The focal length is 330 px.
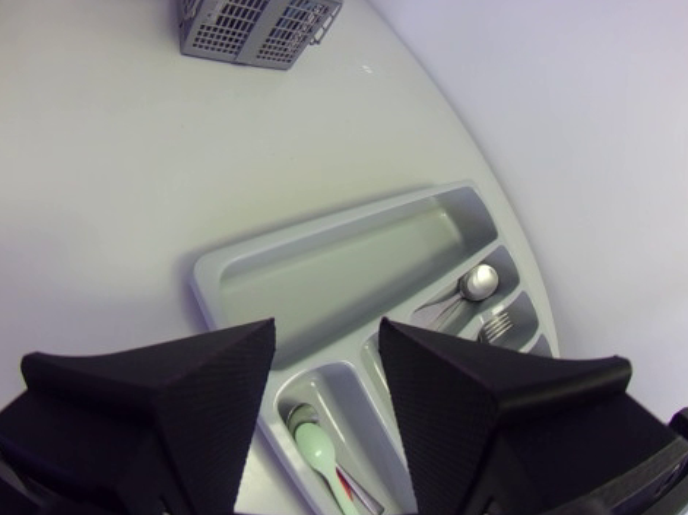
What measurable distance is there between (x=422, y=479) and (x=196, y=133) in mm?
288

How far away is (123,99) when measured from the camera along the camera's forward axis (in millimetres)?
219

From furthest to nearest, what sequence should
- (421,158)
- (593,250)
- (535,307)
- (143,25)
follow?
1. (593,250)
2. (421,158)
3. (535,307)
4. (143,25)

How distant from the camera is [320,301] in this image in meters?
0.264

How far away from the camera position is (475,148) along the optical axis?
2.091 ft

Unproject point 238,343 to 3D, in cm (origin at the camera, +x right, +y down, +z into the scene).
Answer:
(-3.0, 2.5, 9.2)

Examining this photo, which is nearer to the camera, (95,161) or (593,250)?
(95,161)

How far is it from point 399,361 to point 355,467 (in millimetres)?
171

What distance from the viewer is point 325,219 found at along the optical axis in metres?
0.241

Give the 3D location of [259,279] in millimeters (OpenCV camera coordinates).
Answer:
(-62, 16, 237)

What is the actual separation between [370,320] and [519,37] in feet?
2.256

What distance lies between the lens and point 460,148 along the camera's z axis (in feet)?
1.911

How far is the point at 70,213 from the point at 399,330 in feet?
0.715

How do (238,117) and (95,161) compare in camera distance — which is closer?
(95,161)

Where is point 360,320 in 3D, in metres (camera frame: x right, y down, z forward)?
(0.013, 0.050, 0.260)

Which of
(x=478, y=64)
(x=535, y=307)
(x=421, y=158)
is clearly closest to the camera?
(x=535, y=307)

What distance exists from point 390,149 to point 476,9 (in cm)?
50.7

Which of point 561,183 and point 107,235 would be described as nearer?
point 107,235

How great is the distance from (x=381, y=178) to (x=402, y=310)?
191mm

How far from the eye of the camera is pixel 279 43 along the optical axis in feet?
1.021

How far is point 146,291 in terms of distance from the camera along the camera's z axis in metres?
0.187

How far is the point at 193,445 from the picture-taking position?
0.204ft

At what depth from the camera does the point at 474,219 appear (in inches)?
15.99
